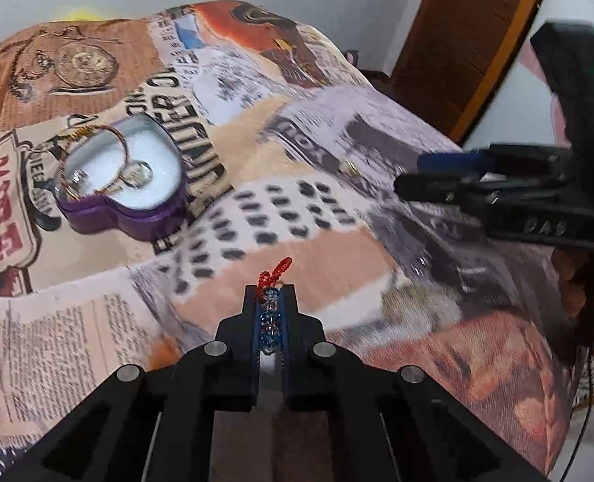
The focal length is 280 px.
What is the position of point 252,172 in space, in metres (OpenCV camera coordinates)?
(-0.028, -0.044, 0.175)

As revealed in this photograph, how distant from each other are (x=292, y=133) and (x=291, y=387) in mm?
184

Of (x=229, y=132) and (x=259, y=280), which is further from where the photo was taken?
(x=229, y=132)

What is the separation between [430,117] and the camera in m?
1.693

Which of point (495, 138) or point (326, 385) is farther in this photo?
point (495, 138)

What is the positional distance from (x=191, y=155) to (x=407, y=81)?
2077 millimetres

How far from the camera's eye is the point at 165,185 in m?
0.163

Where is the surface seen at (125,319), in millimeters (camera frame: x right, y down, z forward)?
(-98, 47, 139)

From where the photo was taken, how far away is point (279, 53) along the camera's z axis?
0.480 meters

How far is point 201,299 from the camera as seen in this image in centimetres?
12.4

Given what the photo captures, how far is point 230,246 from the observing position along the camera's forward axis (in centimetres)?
14.1

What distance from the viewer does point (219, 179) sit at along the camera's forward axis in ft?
0.618

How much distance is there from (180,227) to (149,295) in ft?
0.170

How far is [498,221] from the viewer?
0.102 meters

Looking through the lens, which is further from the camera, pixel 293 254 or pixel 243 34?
pixel 243 34

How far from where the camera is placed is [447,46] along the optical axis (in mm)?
1333

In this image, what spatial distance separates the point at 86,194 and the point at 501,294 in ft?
0.890

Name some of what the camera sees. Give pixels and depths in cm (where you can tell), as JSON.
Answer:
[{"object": "purple heart-shaped box", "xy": [123, 184], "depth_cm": 15.9}, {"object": "beaded bracelet", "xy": [269, 318]}, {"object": "wooden door", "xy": [478, 19]}]
